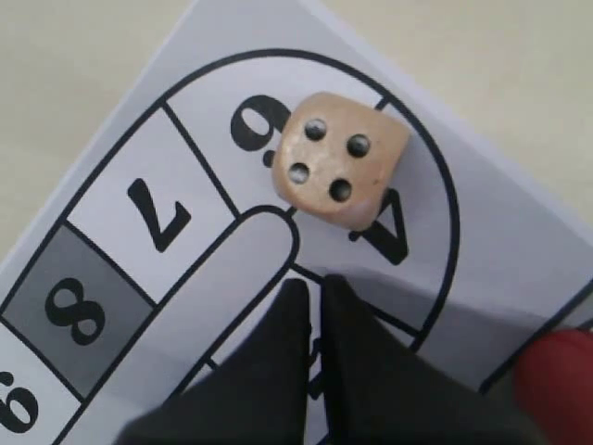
(1) In this image, which is closer: point (186, 316) or point (340, 278)?
A) point (340, 278)
B) point (186, 316)
Solution: A
(2) how far away is point (78, 400) from the camera in this shot
A) 34.5 cm
B) 16.5 cm
Solution: B
(3) Need the closer of point (452, 298) and point (255, 375) to the camera.
A) point (452, 298)
B) point (255, 375)
Solution: B
